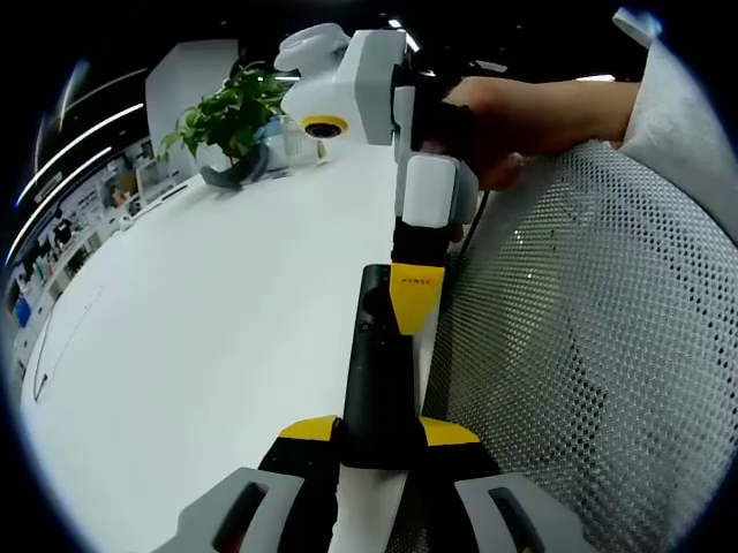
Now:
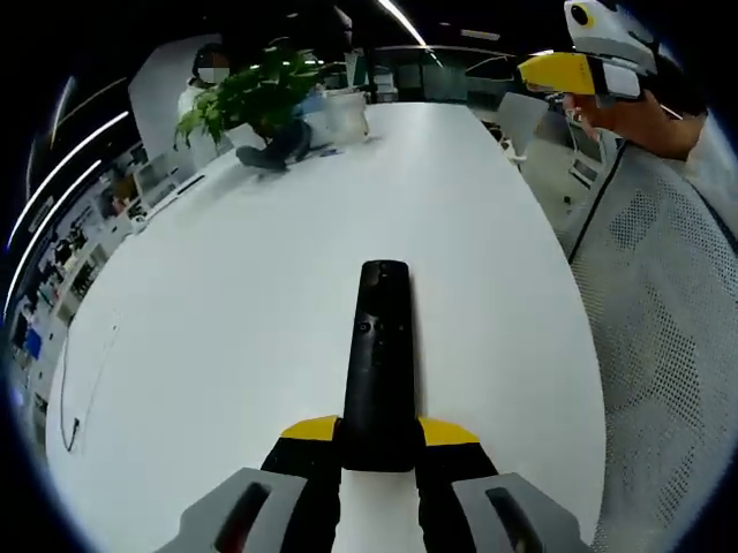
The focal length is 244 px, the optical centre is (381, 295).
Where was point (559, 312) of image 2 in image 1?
hidden
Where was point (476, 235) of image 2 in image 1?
[342, 254]
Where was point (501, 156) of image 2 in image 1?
hidden
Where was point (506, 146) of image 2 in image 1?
hidden
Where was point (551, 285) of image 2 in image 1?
hidden
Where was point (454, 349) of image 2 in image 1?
[254, 355]
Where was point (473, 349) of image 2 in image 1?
[268, 359]
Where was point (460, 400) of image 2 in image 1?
[238, 399]
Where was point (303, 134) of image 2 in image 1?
[261, 157]
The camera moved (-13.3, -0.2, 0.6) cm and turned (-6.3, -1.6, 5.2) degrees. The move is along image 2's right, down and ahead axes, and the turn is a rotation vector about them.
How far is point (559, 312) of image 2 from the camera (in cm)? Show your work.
Same point in image 1: hidden, so can't triangulate
Estimated depth ≈ 16.1 cm
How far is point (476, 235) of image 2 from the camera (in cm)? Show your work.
Same point in image 1: (342, 254)
Lens distortion: too large to triangulate
Estimated depth ≈ 22.8 cm
